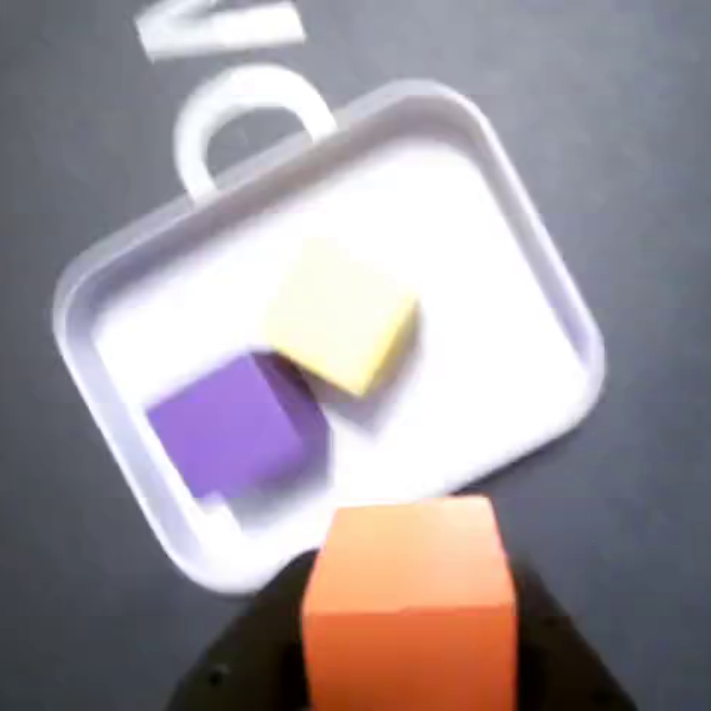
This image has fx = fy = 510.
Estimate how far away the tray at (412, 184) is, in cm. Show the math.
True span ≈ 11.5 cm
Opposite edges: (95, 417), (525, 191)
Apparent span = sqrt((525 - 95)^2 + (417 - 191)^2) = 486 px
Distance from the camera = focal length * true span / apparent span = 510 * 11.5 / 486 = 12.1 cm
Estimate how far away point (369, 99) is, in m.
0.127
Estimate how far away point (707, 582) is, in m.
0.129
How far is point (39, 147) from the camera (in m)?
0.134
